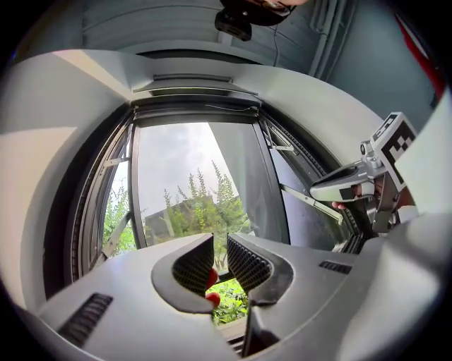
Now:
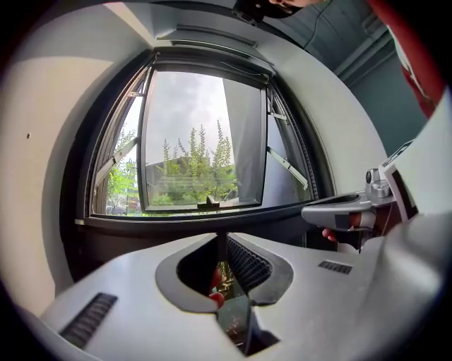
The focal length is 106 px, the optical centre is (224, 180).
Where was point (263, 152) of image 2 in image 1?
[275, 190]
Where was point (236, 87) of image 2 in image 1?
[226, 128]
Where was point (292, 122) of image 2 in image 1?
[302, 149]
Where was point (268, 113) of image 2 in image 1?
[268, 147]
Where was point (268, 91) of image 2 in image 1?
[261, 123]
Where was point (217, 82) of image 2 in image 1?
[203, 128]
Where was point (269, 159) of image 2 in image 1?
[286, 198]
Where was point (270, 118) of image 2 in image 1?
[272, 152]
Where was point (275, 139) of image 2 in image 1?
[286, 174]
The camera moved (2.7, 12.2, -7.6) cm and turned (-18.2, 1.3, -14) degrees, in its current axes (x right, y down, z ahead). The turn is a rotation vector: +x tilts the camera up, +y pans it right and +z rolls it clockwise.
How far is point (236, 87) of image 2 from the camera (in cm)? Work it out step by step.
In image 1: (226, 128)
Lens distortion: too large to triangulate
Depth by eye ≈ 52.4 cm
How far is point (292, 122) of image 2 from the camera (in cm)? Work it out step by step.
In image 1: (302, 149)
Lens distortion: too large to triangulate
Depth by eye ≈ 39.3 cm
